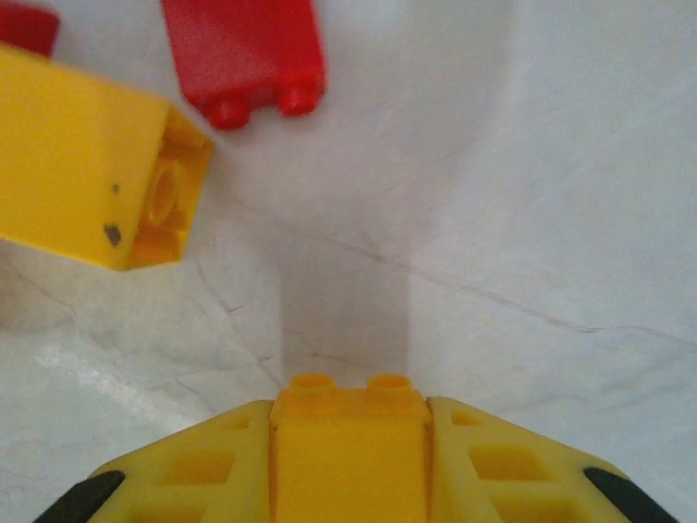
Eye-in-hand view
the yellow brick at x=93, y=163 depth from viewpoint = 7.3 centimeters
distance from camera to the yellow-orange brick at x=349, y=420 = 7.9 centimeters
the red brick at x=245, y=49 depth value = 8.9 centimeters
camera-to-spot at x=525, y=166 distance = 10.9 centimeters
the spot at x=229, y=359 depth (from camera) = 10.8 centimeters
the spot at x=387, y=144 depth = 10.7 centimeters
